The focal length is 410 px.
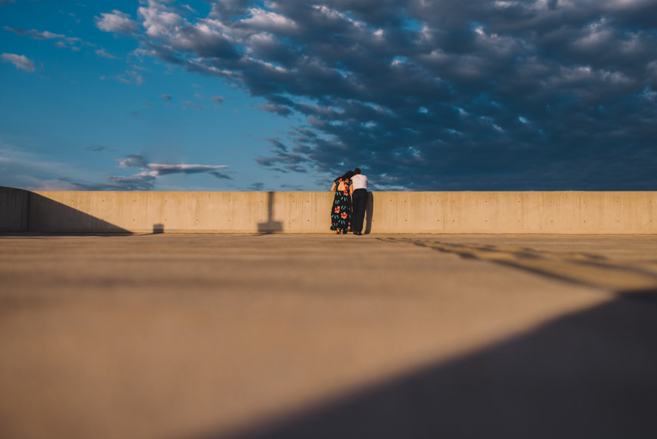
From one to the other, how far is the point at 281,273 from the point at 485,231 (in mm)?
11694

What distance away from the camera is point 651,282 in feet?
3.79

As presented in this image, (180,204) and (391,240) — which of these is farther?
(180,204)

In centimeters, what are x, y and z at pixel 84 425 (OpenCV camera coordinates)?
(-30, 25, 51)

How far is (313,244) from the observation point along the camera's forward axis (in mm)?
3932

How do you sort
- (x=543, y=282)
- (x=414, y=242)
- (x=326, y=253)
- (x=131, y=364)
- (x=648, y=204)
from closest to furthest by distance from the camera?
(x=131, y=364)
(x=543, y=282)
(x=326, y=253)
(x=414, y=242)
(x=648, y=204)

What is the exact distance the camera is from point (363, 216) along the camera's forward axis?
11.1 m

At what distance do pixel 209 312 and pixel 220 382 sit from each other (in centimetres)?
31

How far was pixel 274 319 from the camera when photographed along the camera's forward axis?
831 mm

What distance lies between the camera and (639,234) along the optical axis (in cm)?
1177

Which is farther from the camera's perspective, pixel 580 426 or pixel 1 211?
pixel 1 211

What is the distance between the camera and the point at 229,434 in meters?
0.50

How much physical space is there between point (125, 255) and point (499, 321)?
215cm

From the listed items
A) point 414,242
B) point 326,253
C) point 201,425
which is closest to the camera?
point 201,425

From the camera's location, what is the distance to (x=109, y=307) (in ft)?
2.97

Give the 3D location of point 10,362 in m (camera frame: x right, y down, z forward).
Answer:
(-0.51, 0.23, 0.66)

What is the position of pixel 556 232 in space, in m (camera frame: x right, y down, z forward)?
(6.65, 0.38, 11.94)

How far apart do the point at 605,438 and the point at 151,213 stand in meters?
14.1

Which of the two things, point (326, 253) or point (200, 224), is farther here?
point (200, 224)

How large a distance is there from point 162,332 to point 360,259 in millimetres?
1532

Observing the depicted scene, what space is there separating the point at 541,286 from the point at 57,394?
117 cm

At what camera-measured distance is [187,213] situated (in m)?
13.1

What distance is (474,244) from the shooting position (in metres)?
4.01
